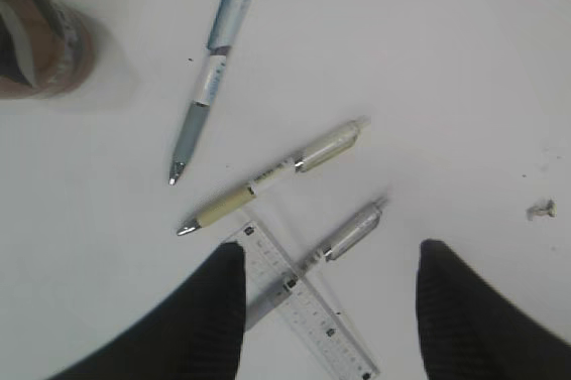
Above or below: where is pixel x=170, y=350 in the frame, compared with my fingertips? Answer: In the frame, pixel x=170, y=350 is below the fingertips.
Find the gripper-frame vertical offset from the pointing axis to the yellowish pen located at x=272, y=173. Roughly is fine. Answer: You'd move 62 mm down.
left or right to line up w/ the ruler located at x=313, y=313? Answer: Confirmed: left.
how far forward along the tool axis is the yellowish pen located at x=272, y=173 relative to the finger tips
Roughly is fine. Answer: About 200 mm.
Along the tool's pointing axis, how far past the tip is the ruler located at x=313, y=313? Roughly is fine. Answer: Approximately 185 mm.
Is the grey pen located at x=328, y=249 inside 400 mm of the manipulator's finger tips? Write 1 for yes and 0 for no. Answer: 1
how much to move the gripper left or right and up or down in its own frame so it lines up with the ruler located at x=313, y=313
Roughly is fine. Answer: Move the gripper 11 mm left and 164 mm down.
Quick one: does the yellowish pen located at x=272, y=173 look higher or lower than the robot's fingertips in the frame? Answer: The yellowish pen located at x=272, y=173 is higher in the frame.
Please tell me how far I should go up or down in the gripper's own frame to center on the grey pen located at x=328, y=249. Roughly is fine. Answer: It's 116 mm down.
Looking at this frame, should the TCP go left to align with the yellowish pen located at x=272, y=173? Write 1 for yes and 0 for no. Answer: 1
